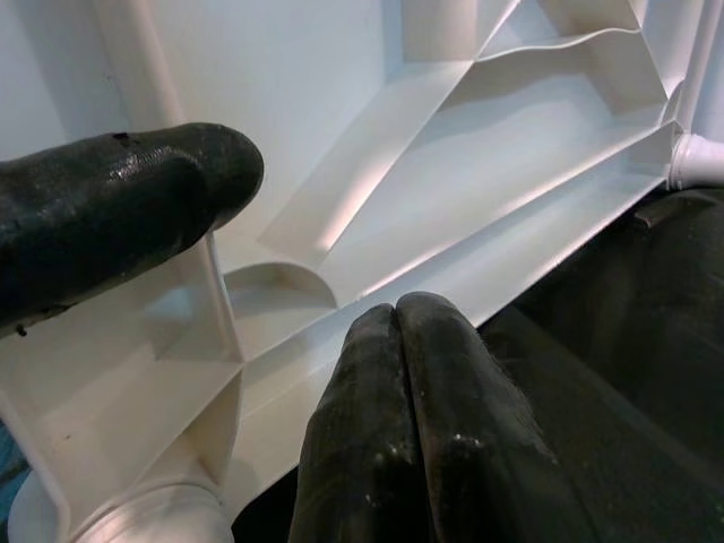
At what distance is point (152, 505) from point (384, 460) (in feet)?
0.277

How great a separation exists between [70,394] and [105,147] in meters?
0.065

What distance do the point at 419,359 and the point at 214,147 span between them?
0.178 feet

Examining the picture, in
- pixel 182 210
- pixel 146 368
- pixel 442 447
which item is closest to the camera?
pixel 442 447

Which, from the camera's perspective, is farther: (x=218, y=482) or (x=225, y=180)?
(x=218, y=482)

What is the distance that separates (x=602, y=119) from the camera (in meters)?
0.256

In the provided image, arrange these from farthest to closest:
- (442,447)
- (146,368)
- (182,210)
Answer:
(146,368)
(182,210)
(442,447)

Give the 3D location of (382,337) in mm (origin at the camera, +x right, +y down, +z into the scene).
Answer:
(3, 12, 77)

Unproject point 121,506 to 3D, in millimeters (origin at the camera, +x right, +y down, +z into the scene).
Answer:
(-57, 57, 108)

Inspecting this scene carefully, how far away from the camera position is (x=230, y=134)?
91 mm

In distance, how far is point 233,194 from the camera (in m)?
0.091

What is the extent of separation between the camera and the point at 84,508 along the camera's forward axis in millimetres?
102

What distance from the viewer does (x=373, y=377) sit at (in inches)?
2.69

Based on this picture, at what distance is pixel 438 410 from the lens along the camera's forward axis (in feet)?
0.198

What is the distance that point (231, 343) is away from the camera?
11.9 centimetres

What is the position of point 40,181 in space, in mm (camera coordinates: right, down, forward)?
(-47, -12, 66)

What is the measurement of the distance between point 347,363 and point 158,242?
0.126 feet

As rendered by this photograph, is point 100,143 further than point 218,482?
No

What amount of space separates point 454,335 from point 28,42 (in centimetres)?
9.2

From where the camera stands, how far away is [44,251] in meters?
0.063

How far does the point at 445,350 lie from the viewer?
6.9cm

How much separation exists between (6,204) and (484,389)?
0.068 meters

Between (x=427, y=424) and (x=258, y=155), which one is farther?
(x=258, y=155)
